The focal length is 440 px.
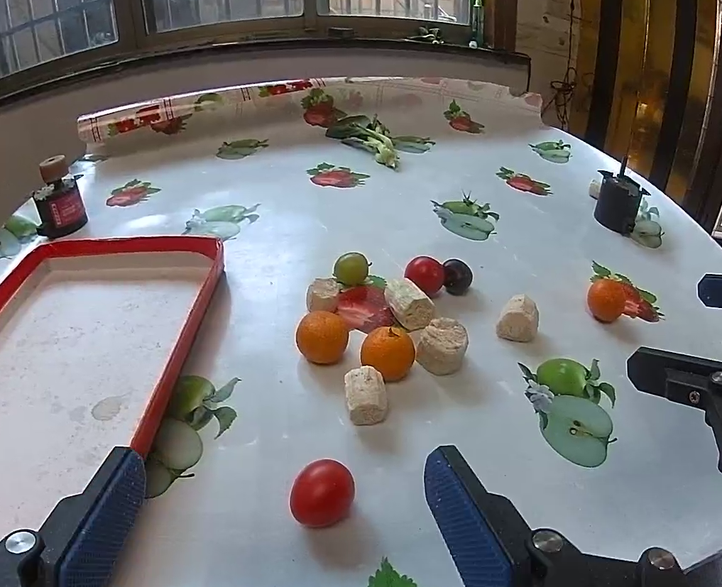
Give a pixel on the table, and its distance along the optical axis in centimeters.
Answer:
[235,580], 16.7 centimeters

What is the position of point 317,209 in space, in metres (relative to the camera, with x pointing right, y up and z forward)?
(-0.045, 0.091, 0.466)

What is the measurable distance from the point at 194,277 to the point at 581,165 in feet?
2.046

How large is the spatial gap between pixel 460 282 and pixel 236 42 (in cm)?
128.8

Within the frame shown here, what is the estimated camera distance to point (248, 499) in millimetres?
204

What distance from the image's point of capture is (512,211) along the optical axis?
495 millimetres

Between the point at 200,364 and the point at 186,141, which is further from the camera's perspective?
the point at 186,141

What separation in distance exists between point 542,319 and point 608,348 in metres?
0.064

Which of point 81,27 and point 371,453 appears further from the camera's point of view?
point 81,27

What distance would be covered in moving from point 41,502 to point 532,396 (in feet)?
1.026

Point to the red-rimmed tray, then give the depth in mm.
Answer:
(192,324), 275 mm

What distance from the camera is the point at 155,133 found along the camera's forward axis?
65.7 cm

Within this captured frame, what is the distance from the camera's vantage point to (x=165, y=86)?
1.263m

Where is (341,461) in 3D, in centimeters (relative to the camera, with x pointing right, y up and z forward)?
(-0.9, -9.2, 22.8)

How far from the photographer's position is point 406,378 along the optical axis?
0.917 feet

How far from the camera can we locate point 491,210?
19.46 inches

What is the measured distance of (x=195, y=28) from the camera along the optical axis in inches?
49.35

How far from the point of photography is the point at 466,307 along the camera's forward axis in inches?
13.54

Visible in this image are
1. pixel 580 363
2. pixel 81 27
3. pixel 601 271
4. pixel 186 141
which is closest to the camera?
pixel 580 363
